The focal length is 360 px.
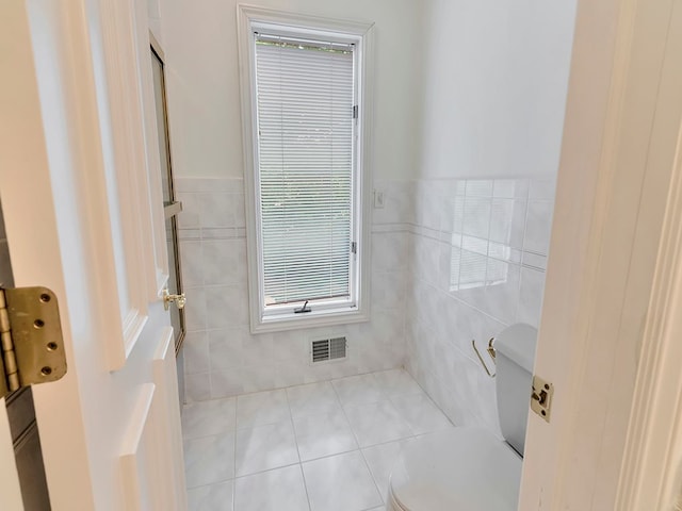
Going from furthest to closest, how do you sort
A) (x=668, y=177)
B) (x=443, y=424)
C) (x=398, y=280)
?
1. (x=398, y=280)
2. (x=443, y=424)
3. (x=668, y=177)

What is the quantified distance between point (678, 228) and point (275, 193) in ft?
6.18

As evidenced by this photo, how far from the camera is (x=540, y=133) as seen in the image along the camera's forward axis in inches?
51.6

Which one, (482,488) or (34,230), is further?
(482,488)

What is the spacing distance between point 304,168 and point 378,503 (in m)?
1.68

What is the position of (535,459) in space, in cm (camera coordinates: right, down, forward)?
(30, 32, 56)

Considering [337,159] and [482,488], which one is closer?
[482,488]

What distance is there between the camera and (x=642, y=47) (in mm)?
382

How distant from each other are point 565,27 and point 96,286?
4.93ft

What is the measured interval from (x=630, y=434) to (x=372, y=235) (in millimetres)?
1837

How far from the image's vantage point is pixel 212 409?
2068 millimetres

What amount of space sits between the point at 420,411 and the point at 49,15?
2.17 m

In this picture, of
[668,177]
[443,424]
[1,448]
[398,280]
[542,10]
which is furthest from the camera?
[398,280]

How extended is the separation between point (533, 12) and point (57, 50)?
5.05 feet

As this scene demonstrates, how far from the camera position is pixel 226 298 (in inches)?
80.4

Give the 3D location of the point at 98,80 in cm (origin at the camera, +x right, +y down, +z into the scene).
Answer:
(-32, -23, 47)

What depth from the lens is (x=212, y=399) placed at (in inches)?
84.7

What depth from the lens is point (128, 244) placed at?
57 cm

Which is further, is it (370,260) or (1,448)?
(370,260)

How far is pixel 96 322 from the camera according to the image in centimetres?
42

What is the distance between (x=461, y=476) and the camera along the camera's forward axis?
1.09 m

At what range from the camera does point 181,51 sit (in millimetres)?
1767

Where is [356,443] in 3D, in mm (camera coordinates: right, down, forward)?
(77, 943, 1811)
